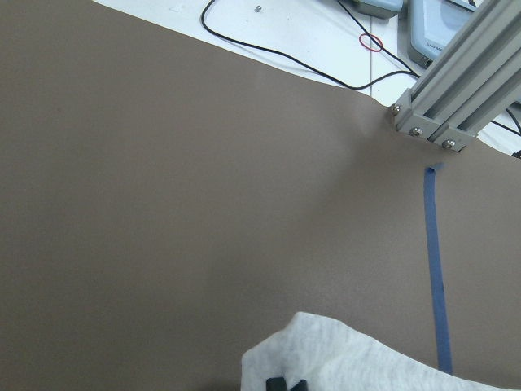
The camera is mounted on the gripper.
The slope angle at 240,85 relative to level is 0°.
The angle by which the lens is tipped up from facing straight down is 36°.
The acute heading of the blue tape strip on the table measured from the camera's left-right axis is 77°.
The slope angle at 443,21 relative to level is 1°.
